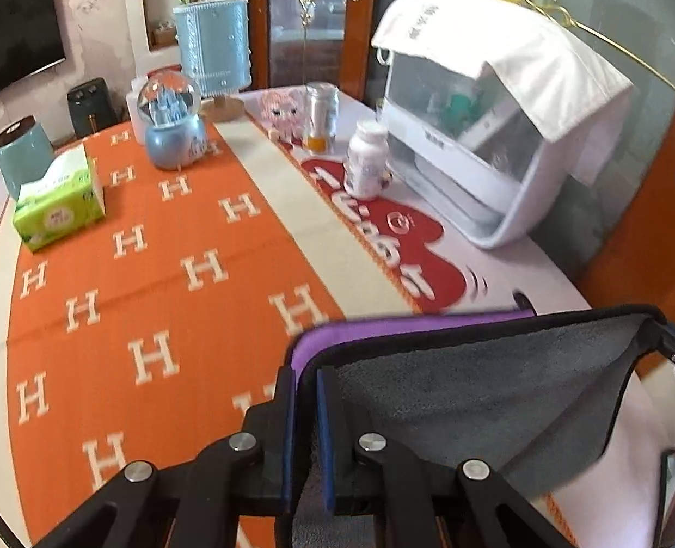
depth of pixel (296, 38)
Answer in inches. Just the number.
48.9
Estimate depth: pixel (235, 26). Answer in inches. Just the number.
18.0
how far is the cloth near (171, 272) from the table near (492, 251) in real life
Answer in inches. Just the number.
16.0
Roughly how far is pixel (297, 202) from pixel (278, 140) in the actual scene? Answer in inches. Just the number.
7.2
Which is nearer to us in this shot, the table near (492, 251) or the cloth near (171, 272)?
cloth
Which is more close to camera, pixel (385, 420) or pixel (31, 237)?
pixel (385, 420)
